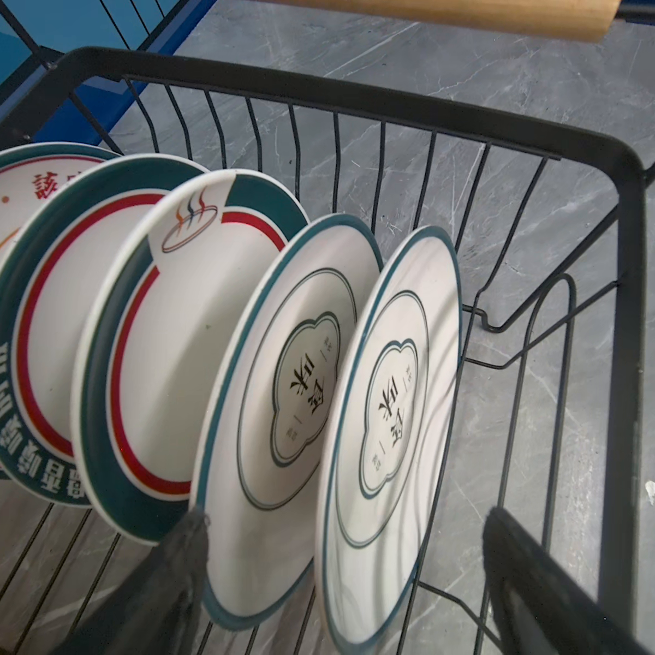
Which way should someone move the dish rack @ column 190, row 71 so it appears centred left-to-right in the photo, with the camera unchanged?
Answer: right
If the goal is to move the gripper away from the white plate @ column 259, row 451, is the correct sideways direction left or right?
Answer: right
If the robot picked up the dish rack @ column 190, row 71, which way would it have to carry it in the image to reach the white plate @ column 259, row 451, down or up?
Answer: down
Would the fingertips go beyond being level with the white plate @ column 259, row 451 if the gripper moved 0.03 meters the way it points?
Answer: no
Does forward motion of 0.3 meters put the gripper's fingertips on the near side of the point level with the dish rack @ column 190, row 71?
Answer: no
